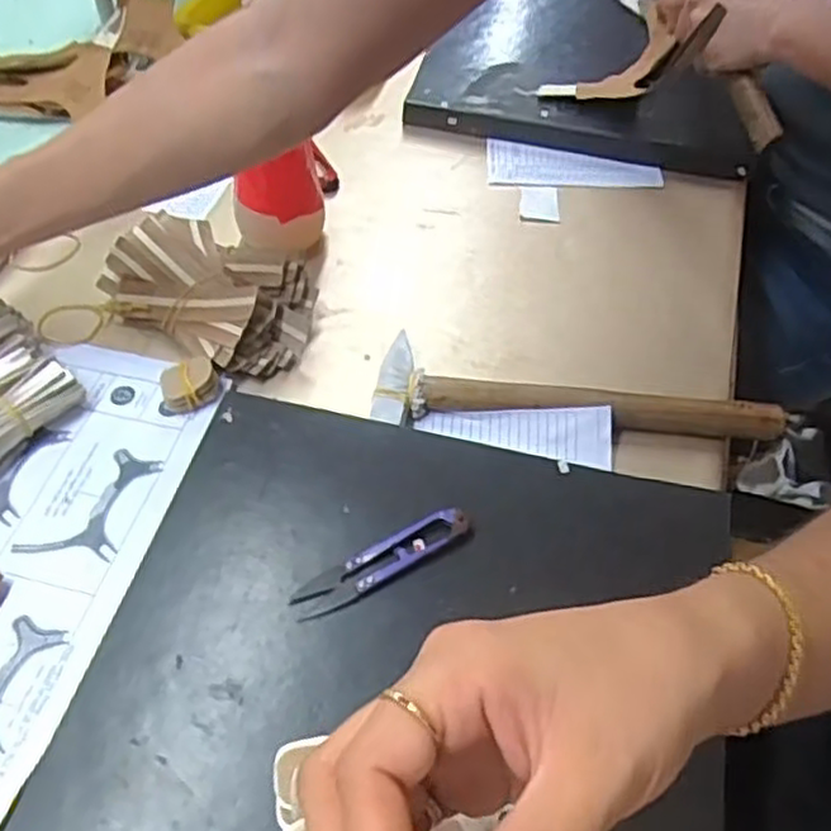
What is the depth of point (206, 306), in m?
0.54
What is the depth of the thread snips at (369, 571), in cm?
42.5
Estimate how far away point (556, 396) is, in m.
0.50
